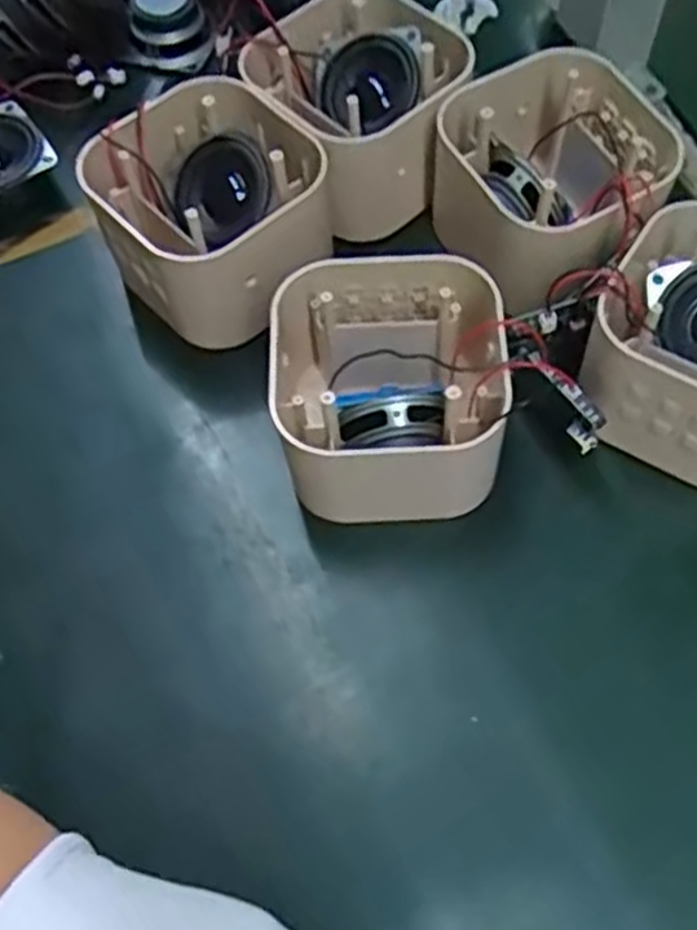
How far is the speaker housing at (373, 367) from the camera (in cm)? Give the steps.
Edges: (391, 255), (393, 524)
True span ≈ 10.9 cm
Span in pixels = √((393 − 391)² + (524 − 255)²) = 269 px
Focal length ≈ 880 px
Distance from the camera = focal length × true span / span in pixels = 880 × 10.9 / 269 = 35.7 cm
